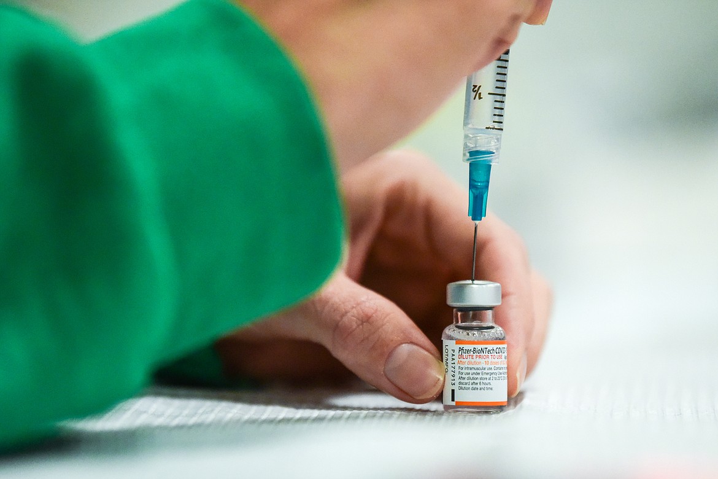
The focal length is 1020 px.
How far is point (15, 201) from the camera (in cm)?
18.3
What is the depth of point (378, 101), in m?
0.215
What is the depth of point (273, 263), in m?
0.199
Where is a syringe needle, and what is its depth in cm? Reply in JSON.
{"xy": [474, 253], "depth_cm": 28.5}
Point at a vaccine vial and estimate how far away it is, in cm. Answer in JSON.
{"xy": [474, 349], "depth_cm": 25.8}
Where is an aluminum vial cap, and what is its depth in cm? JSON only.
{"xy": [473, 293], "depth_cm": 26.5}
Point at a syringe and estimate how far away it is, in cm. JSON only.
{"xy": [482, 134], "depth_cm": 28.0}
